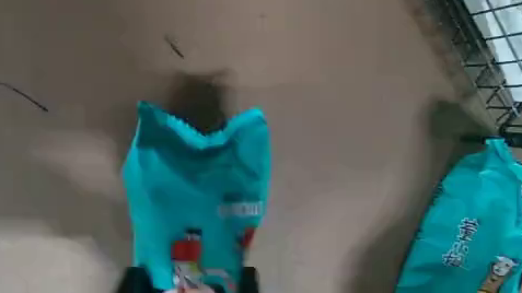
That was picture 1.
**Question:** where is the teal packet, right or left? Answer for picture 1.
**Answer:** right

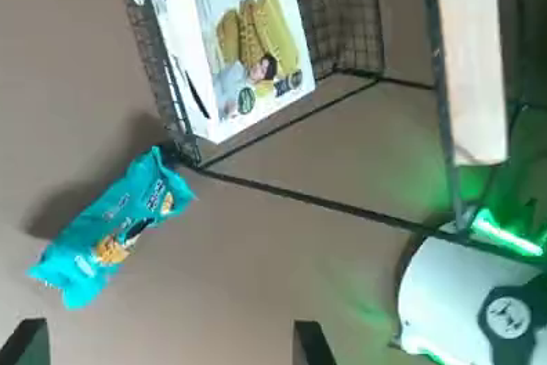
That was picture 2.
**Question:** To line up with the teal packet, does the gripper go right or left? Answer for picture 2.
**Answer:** left

